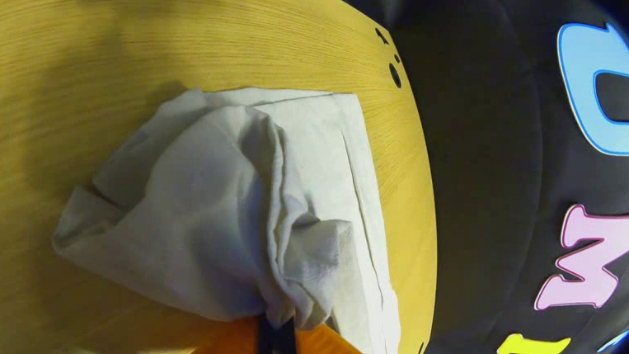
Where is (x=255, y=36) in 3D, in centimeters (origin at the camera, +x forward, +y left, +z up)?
(14.7, 3.4, 10.5)

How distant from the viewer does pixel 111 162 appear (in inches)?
3.21

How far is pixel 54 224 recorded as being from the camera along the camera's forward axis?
0.195 feet

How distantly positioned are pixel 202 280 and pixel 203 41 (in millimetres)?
135

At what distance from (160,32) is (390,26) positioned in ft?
1.375

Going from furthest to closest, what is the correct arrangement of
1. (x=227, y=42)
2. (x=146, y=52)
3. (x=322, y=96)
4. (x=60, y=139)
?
(x=322, y=96) > (x=227, y=42) > (x=146, y=52) > (x=60, y=139)

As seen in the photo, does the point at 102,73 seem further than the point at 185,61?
No

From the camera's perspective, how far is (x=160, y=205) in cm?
8.5

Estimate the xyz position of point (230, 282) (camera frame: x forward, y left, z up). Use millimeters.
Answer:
(102, 36, -52)

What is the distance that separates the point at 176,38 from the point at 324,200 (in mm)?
142

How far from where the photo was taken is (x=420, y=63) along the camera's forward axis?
0.390 m

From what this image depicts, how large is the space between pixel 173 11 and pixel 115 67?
0.055 meters

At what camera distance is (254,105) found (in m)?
0.134

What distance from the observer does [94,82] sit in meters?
0.074

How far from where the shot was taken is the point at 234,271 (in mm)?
102

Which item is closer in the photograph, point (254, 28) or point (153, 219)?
point (153, 219)

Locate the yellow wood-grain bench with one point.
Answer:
(24, 100)

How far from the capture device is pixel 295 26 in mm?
186
